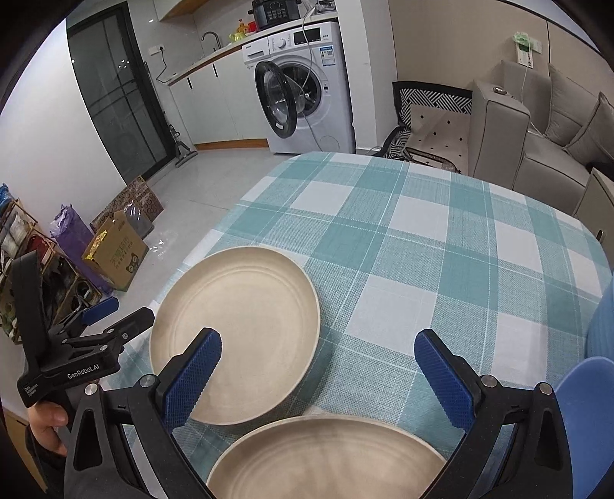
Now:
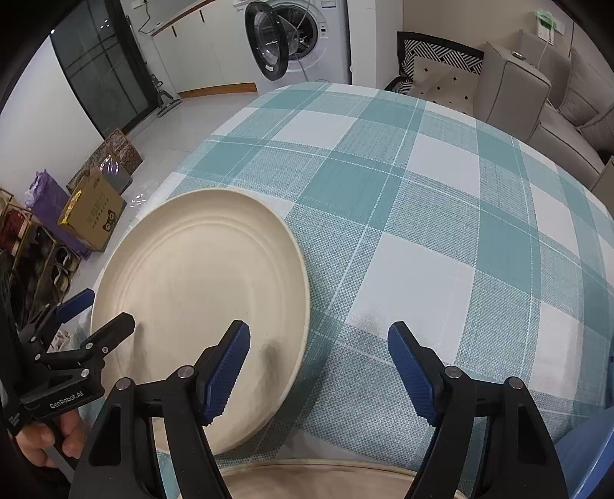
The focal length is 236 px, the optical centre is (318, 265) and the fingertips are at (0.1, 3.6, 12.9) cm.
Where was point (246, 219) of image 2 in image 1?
[275, 268]
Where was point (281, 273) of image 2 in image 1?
[301, 303]
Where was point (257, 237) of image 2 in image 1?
[284, 280]
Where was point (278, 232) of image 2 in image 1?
[299, 277]
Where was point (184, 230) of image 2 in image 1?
[229, 274]
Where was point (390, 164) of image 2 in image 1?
[376, 224]
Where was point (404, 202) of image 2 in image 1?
[385, 252]
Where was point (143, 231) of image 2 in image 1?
[195, 274]
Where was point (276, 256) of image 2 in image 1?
[298, 292]
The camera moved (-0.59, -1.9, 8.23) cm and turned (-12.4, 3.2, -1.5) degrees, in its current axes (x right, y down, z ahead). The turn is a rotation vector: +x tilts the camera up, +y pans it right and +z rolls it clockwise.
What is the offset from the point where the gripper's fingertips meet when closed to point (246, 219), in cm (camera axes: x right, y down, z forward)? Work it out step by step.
Match in image 1: (275, 268)
Lens distortion: too large to triangulate
Depth by eye ≈ 17.1 cm
Right of the camera ≈ -5.5 cm
Down from the camera ≈ -3.5 cm
Offset = (right, down, depth) − fingertips = (-5.5, -3.5, 17.1) − (0.1, 3.6, 12.9) = (-5.6, -7.1, 4.2) cm
Between the fingers? no
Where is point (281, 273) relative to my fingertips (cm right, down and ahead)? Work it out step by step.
Match in image 1: (301, 303)
Lens distortion: small
Corrected for the turn = (301, 303) rotated by (12.4, -3.2, 1.5) degrees = (288, 251)
Shift in y = 251 − 273 = -22 px
Pixels from centre = 251 − 265 = -14 px
Depth = (focal length × move down − pixels from centre × move ahead) / shift = (236 × (-1.9) − (-14) × 8.23) / (-22) = (-448.4 − (-115.22)) / (-22) = -333.18 / (-22) = 15.1 cm
Right of the camera = (x − centre x) × depth / focal length = (281 − 318) × 15.1 / 236 = -2.4 cm
Down from the camera = (y − centre y) × depth / focal length = (273 − 265) × 15.1 / 236 = 0.5 cm
Offset = (right, down, depth) − fingertips = (-2.4, 0.5, 15.1) − (0.1, 3.6, 12.9) = (-2.5, -3.1, 2.2) cm
Between the fingers? no
